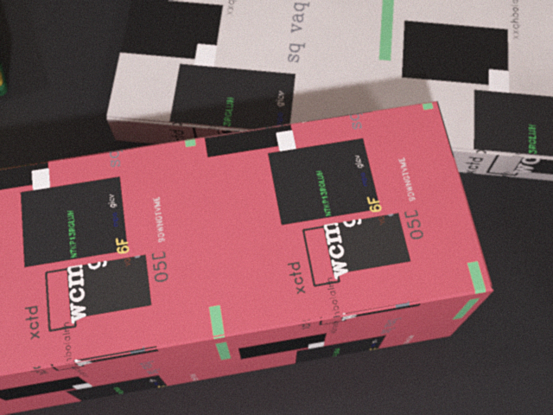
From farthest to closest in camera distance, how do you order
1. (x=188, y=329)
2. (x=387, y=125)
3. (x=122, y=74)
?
(x=122, y=74) → (x=387, y=125) → (x=188, y=329)

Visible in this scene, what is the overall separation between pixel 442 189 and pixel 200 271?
0.09 metres

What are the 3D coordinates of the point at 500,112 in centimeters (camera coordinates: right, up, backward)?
(9.8, 4.1, -33.1)

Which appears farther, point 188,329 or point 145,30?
point 145,30

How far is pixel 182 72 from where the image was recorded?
1.112 ft

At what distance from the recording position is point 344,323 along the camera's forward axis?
0.26m

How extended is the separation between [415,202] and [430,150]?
2.1 centimetres

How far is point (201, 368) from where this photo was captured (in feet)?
0.94

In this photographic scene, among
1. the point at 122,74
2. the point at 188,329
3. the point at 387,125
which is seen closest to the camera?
the point at 188,329

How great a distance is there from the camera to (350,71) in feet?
1.11

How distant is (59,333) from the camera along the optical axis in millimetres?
245

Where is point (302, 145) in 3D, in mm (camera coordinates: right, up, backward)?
(9, 22, -271)

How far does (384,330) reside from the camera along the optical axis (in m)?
0.28

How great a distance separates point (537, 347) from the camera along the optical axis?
313 mm

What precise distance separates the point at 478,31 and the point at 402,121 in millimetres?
100

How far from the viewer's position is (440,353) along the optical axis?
0.31 metres

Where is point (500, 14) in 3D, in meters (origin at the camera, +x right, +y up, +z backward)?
(0.104, 0.090, -0.351)

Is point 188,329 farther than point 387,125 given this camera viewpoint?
No

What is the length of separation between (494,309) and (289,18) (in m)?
0.16

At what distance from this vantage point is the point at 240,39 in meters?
0.35

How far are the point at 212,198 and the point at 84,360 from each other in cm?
6.9

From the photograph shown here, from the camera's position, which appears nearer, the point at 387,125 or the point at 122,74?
the point at 387,125
